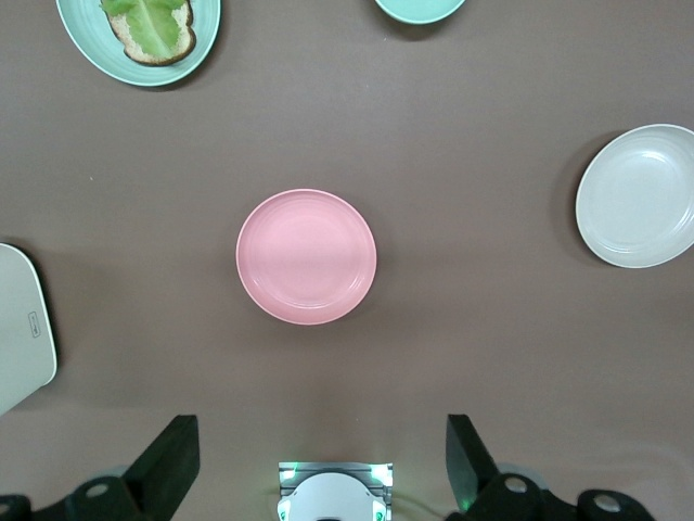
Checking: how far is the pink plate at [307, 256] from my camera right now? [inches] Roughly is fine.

24in.

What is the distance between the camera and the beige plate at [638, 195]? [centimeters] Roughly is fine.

58cm.

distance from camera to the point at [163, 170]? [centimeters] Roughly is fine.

58cm.

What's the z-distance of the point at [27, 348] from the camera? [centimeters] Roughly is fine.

58cm.

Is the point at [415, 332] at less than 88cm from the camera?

Yes.

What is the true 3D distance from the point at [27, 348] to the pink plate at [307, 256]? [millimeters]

411mm.

